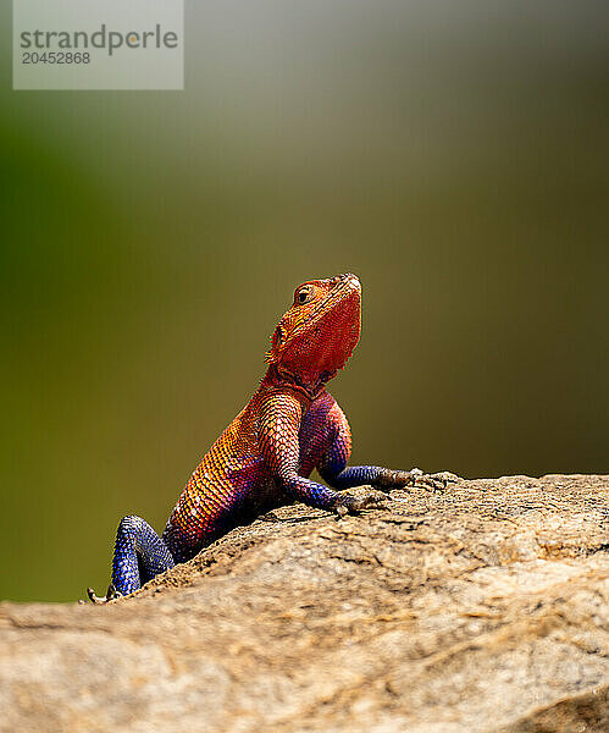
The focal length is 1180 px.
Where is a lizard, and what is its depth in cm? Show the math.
Position in the image: (270, 446)
Opposite edges: (105, 600), (358, 281)
Apparent size = √((358 - 105)² + (600 - 281)²) = 407 px
True size ≈ 12.5 cm
Depth = focal length · true size / apparent size = 1180 · 12.5 / 407 = 36.2 cm
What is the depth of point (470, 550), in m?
0.287
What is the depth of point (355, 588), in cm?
27.9
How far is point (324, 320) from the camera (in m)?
0.362
